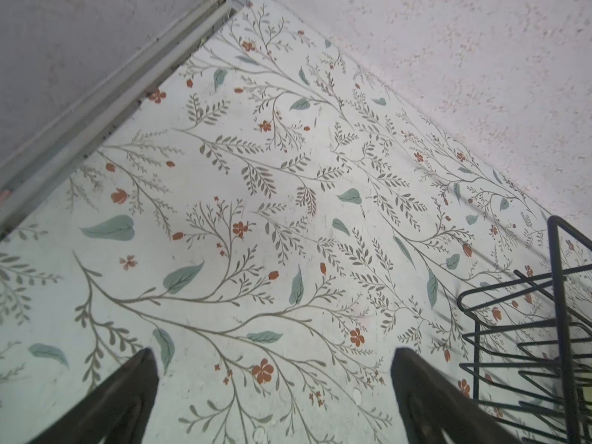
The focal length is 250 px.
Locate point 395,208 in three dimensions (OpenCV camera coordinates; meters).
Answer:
(0.112, -0.014, 0.294)

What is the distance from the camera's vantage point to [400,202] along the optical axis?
300 millimetres

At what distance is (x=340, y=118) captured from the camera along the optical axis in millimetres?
309

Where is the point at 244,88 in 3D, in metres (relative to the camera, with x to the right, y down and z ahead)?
(-0.056, -0.134, 0.266)

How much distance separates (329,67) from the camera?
0.333 m

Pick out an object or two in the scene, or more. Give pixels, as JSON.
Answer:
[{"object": "rack", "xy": [564, 346]}]

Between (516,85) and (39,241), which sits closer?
(39,241)

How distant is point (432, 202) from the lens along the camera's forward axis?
0.322 m

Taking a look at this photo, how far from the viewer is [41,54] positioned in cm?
19.6

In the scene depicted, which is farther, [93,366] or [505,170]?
[505,170]

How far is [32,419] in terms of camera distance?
0.433ft

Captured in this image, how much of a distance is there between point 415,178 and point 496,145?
20.2 cm

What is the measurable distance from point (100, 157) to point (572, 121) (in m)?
0.563

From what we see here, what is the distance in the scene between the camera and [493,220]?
0.358m

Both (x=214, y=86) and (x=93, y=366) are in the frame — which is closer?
(x=93, y=366)

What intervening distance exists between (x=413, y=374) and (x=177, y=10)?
404 mm

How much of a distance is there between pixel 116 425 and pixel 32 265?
0.148 metres

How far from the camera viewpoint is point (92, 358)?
0.150m
